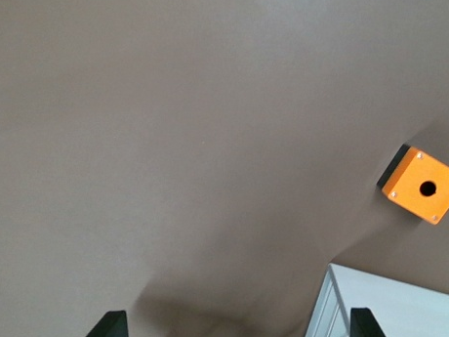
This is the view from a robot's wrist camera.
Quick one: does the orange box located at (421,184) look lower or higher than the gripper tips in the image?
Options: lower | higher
higher

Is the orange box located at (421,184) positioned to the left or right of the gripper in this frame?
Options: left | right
right

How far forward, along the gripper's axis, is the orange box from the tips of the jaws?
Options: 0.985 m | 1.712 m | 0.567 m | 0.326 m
0.326 m

